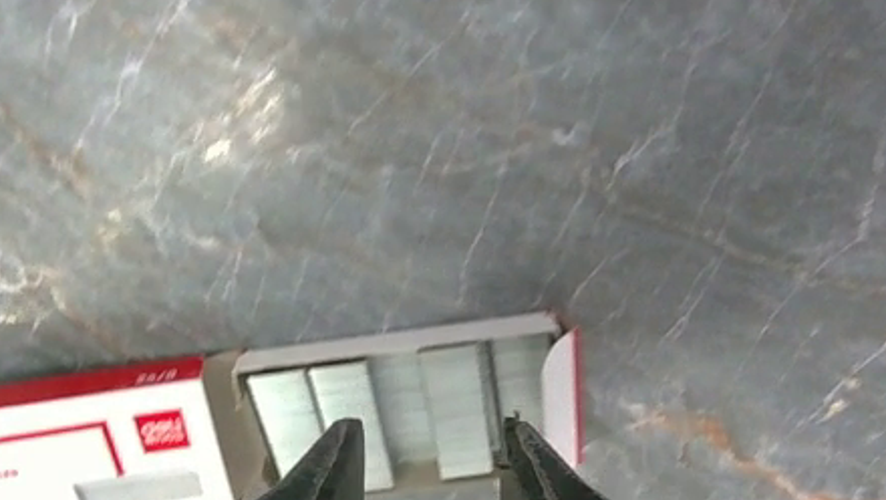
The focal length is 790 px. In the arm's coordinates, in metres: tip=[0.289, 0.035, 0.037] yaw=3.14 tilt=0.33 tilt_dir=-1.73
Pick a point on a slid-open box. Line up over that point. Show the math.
Slid-open box: pixel (137, 450)
Where the gripper would land: (424, 373)
Gap right in the image: about -0.061 m
Gap up in the image: about -0.012 m
Image right, in the arm's axes = (cos(yaw), sin(yaw)) = (cos(3.14), sin(3.14)) = (-1.000, 0.002)
Image up, in the arm's axes = (-sin(yaw), cos(yaw)) = (-0.002, -1.000)
Move = gap right * image right + gap up * image up = -0.061 * (-1.000, 0.002) + (-0.012) * (-0.002, -1.000) = (0.061, 0.012) m
Goal = tip + move = (0.289, 0.035) + (0.061, 0.012) = (0.350, 0.047) m
Distance to move = sqrt(0.061^2 + 0.012^2) = 0.062 m
Lined up already (within 0.02 m)? 0.062 >= 0.02, so no
